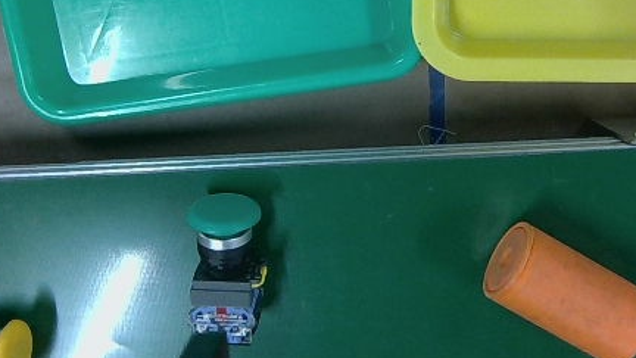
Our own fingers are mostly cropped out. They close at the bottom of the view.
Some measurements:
<question>Find the depth of the green button located at [221, 214]. Give it in cm. Roughly is fine.</question>
<answer>37cm</answer>
<question>Can you confirm the green button located at [221, 214] lies to the right of the end effector?</question>
<answer>No</answer>
